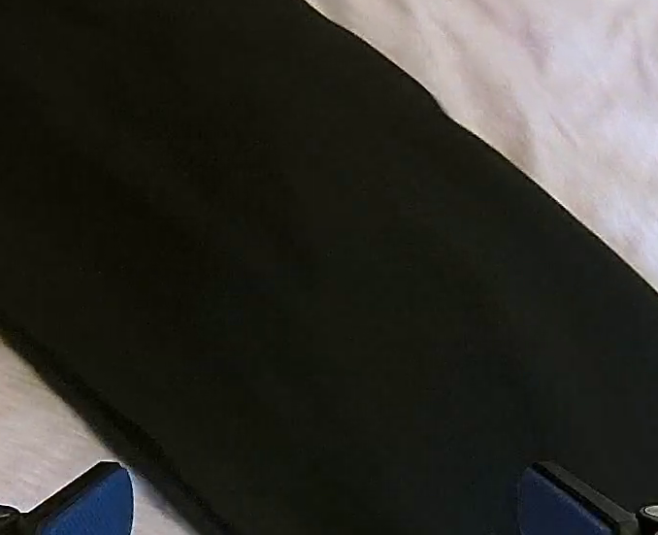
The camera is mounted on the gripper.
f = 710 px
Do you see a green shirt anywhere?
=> no
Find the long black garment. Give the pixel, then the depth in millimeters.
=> <223, 208>, 279 millimeters
